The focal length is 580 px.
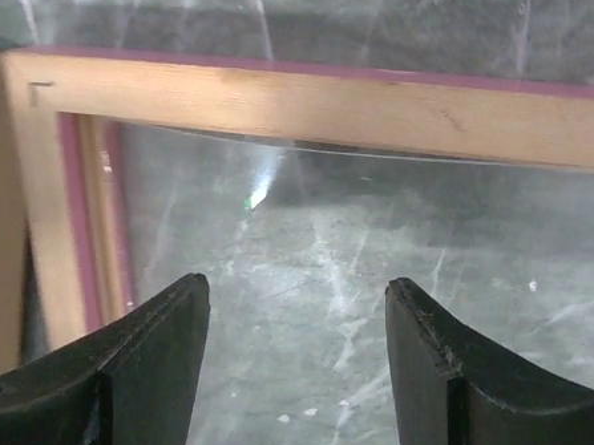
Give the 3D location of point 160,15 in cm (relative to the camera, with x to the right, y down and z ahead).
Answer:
(-3.8, -5.7, 16.0)

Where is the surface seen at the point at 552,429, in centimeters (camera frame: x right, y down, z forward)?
(2.0, 1.6, 4.4)

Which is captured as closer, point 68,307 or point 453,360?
point 453,360

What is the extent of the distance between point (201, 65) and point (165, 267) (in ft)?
0.25

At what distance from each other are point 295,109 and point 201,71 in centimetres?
2.5

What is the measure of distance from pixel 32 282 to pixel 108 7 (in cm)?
10.4

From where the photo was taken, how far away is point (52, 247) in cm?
17.7

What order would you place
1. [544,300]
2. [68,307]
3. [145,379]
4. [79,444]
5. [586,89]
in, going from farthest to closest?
[68,307] > [544,300] > [586,89] > [145,379] > [79,444]

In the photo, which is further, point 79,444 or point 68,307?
point 68,307

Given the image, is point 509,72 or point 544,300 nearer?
point 509,72

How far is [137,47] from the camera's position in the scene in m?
0.17

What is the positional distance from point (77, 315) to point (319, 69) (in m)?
0.11

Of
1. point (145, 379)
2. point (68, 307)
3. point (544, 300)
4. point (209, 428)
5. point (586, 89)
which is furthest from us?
point (209, 428)

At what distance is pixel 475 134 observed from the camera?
0.426 feet

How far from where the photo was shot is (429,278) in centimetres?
16.9

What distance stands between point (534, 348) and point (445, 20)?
0.320ft

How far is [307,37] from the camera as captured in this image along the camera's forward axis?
0.498 feet

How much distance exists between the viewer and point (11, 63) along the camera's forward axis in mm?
154

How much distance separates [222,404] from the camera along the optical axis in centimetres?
21.0

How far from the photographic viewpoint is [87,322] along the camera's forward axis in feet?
0.62

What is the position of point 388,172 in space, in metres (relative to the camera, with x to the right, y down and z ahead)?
(0.026, -0.014, 0.160)

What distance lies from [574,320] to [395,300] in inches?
2.63

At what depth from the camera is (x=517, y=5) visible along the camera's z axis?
5.32 inches
